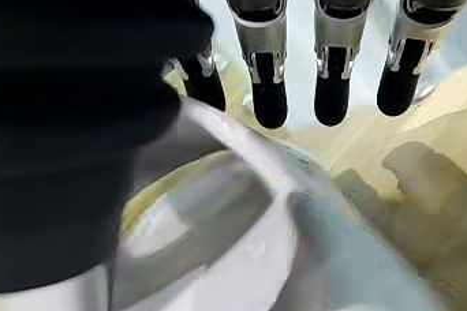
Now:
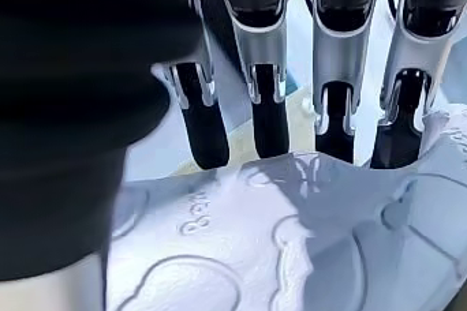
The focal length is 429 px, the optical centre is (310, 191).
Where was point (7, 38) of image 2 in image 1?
on the gripper
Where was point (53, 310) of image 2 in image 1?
on the gripper
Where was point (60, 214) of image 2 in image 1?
on the gripper
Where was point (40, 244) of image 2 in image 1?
on the gripper
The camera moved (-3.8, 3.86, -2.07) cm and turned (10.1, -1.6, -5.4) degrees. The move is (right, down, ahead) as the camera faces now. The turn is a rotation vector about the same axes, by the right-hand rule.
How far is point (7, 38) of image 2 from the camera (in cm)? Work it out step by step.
Same point in image 1: it moves with the camera, so can't triangulate
Depth by eye ≈ 4.3 cm
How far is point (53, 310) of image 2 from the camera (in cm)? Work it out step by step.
Same point in image 1: it moves with the camera, so can't triangulate
Depth by eye ≈ 6.2 cm
